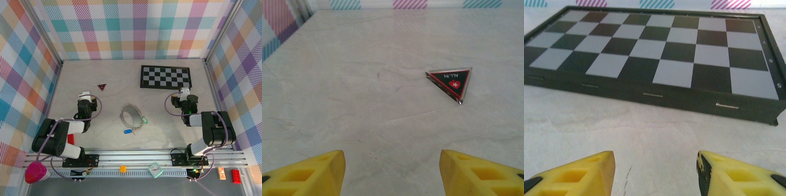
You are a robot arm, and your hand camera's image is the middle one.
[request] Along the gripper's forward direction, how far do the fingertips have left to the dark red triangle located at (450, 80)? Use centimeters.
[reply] 14.0cm
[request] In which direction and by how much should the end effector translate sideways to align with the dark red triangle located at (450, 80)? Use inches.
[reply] right: 3.2in
